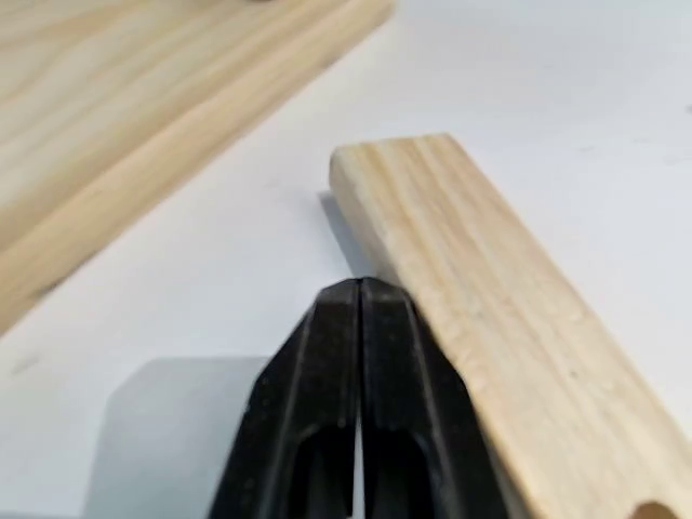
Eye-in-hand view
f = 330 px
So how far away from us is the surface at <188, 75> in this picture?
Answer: Roughly 11.8 centimeters.
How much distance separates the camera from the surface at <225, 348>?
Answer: Roughly 9.0 centimeters.
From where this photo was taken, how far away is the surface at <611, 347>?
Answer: Roughly 8.2 centimeters.
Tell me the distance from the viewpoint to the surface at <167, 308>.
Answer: Roughly 9.6 centimeters.
